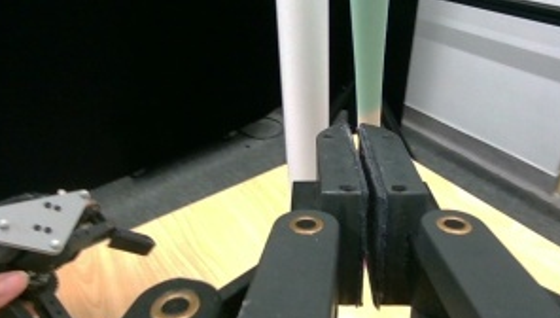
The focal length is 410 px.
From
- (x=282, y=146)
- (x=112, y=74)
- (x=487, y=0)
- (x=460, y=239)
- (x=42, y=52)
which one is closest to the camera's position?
(x=460, y=239)

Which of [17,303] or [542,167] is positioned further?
[542,167]

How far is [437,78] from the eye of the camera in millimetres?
1686

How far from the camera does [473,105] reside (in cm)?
158.2

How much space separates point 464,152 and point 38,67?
5.096ft

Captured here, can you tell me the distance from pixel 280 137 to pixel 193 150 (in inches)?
15.33

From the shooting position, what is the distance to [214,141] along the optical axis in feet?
6.26

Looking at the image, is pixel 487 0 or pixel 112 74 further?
pixel 112 74

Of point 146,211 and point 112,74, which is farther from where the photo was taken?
point 146,211

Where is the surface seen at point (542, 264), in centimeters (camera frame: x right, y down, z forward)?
(30.6, 12.3, 45.9)

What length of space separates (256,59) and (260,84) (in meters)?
0.12

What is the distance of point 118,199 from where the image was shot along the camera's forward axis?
160.1cm

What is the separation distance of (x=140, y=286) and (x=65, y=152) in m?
1.11

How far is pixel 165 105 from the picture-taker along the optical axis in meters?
1.56

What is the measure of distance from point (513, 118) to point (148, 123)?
4.443ft

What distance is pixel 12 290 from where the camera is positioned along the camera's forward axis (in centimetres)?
32.2

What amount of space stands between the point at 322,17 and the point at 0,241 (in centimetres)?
28.2

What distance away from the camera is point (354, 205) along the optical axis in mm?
76

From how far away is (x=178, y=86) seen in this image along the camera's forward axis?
154.8 centimetres

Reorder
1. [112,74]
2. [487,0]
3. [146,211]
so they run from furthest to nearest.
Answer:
[146,211]
[112,74]
[487,0]

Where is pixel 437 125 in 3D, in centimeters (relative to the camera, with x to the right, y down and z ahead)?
(70.6, -14.7, 177.4)

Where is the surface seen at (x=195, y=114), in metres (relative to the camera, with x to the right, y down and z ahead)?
(-0.327, -0.177, 1.649)

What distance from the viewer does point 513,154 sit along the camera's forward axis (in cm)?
150.9
